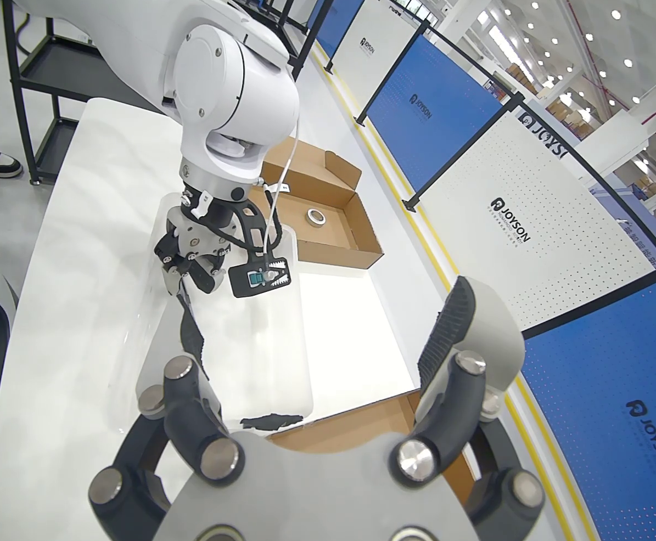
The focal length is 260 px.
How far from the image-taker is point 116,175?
17.11 inches

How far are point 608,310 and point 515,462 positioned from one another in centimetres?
196.8

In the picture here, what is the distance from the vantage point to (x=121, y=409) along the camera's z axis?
28.3cm

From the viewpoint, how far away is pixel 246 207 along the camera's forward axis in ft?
0.953

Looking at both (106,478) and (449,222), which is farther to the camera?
(449,222)

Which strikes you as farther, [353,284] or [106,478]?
[353,284]

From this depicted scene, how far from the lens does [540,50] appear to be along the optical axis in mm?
3576

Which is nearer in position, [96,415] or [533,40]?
[96,415]

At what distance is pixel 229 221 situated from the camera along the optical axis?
0.983 feet

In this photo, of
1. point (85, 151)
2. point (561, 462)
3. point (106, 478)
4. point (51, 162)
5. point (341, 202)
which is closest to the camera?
point (106, 478)

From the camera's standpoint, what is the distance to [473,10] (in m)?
2.935

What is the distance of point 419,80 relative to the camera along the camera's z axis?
2.317 metres

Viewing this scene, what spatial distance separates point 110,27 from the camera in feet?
0.687

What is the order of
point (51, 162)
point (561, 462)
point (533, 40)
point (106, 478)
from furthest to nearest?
point (533, 40) → point (561, 462) → point (51, 162) → point (106, 478)

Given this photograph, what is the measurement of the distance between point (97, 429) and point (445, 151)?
97.99 inches

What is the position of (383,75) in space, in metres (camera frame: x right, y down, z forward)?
(0.565, -2.003, 2.660)

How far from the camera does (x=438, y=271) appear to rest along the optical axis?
212.1 centimetres

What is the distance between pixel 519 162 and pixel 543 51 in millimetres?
3648

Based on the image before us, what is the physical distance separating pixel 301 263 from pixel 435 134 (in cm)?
222.2

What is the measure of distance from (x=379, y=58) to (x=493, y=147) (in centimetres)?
173.0

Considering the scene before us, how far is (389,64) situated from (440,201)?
5.332 ft

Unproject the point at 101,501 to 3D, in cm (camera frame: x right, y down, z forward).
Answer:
(-5.3, 5.4, 5.7)

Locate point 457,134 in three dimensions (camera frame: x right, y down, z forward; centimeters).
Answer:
(102.0, -106.7, 205.9)
